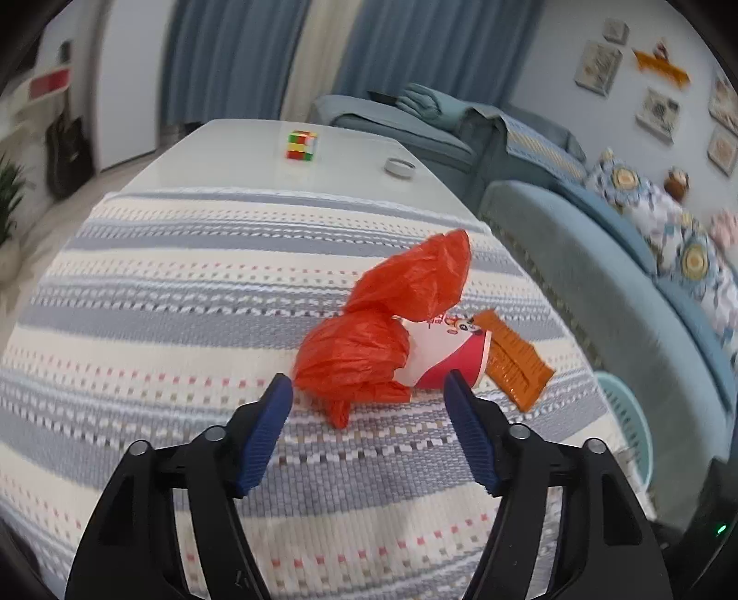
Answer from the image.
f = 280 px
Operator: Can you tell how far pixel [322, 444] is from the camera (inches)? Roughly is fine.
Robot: 6 in.
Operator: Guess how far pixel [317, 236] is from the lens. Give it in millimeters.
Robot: 331 mm.
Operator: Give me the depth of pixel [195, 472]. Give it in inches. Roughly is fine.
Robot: 2 in.
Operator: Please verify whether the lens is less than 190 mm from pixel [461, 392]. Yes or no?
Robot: Yes.
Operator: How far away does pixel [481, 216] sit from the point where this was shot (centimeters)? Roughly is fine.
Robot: 116 cm.
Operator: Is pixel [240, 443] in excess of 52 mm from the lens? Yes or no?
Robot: Yes.
